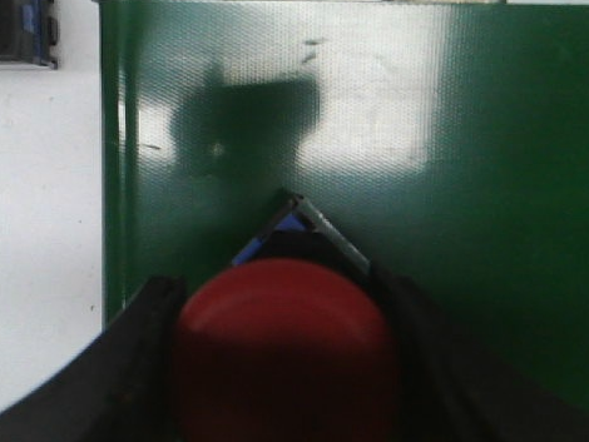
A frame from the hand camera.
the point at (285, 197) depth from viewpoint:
171 mm
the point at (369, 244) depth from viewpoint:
174 mm
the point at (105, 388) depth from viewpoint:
80 mm
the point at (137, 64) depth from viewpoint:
163 mm
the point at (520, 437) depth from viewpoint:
71 mm
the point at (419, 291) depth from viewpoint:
118 mm
